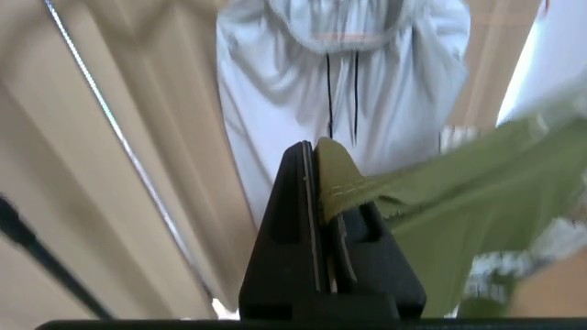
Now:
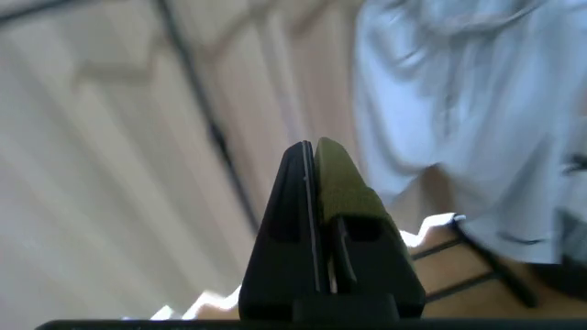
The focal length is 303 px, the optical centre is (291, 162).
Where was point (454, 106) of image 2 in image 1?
[337, 131]
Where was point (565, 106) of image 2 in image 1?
[441, 131]
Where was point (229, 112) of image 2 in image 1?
[51, 153]
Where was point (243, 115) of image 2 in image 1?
[74, 156]
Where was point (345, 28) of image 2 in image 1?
[202, 41]
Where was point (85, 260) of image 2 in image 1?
out of view
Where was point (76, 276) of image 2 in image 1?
out of view
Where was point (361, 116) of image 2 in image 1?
[239, 145]
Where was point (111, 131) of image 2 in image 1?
out of view
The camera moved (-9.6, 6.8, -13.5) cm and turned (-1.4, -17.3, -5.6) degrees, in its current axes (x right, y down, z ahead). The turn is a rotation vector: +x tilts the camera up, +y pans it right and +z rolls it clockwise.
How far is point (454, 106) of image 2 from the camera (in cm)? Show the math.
Same point in image 1: (337, 131)
Lens distortion: small
Corrected for the turn = (337, 131) rotated by (1.4, 17.3, 5.6) degrees = (442, 130)
Parallax in y = 130 - 106 = 24 px
Pixels from centre = 130 - 162 = -32 px
Depth = (focal length * move down - pixels from centre * move ahead) / parallax = (303 * 6.8 - (-32) * (-13.5)) / 24 = (2060.4 - 432) / 24 = 1628.4 / 24 = 67.9 cm
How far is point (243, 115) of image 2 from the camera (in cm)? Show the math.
Same point in image 1: (74, 156)
Lens distortion: small
Corrected for the turn = (74, 156) rotated by (1.4, 17.3, 5.6) degrees = (192, 136)
Parallax in x = 192 - 243 = -51 px
Pixels from centre = 192 - 291 = -99 px
Depth = (focal length * move right - pixels from centre * move ahead) / parallax = (303 * (-9.6) - (-99) * (-13.5)) / (-51) = (-2908.8 - 1336.5) / (-51) = -4245.3 / (-51) = 83.2 cm
